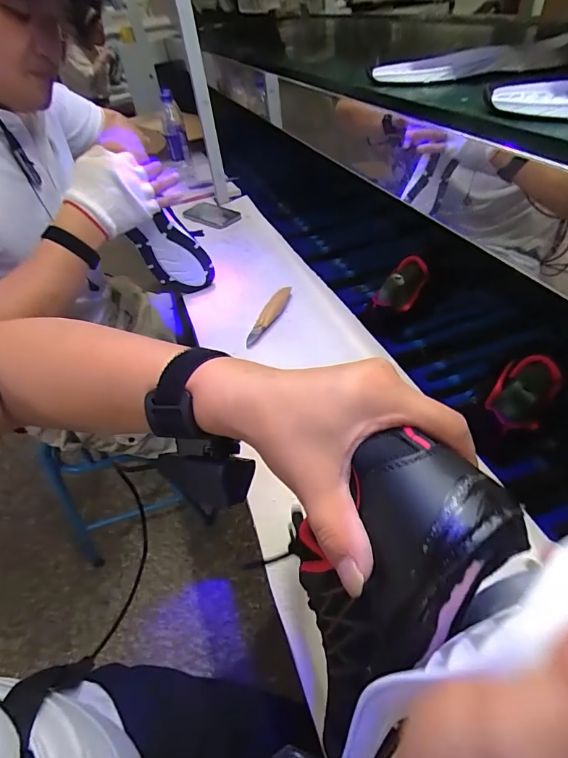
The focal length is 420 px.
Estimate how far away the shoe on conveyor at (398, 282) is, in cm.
75.2
